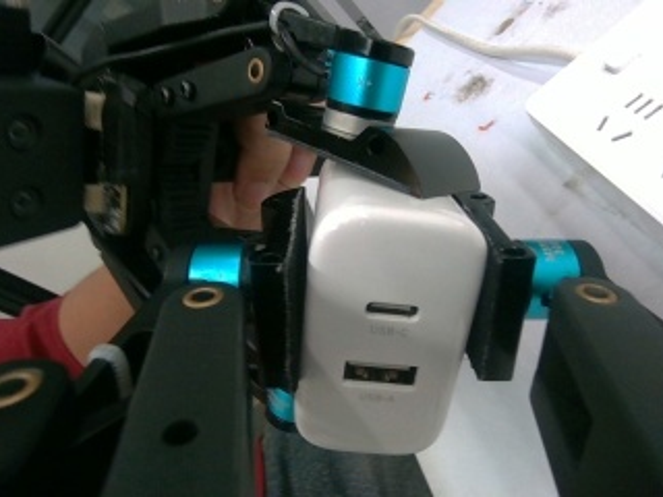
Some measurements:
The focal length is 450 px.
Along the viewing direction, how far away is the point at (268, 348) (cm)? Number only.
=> 8.7
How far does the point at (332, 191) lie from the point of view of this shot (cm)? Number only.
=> 9.4
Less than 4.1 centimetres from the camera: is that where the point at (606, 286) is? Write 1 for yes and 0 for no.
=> 0
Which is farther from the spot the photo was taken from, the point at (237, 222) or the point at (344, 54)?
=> point at (237, 222)
